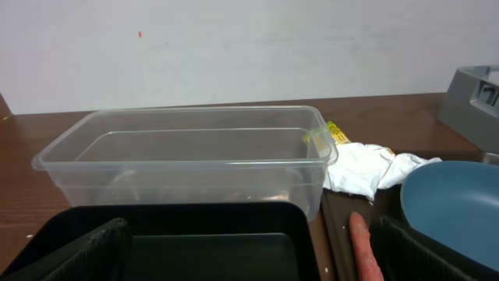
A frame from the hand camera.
In a camera coordinate system whose z axis points into the scene, would the white tissue at [368, 170] sit at a higher z than the orange carrot at [368, 268]?
Answer: yes
Panning which way, left or right, would be a mistake if you want the blue plate at [449, 193] centred in the shot?
Answer: left
Which vertical rule-of-thirds line is the white tissue at [368, 170] farther from: left or right?
Answer: left
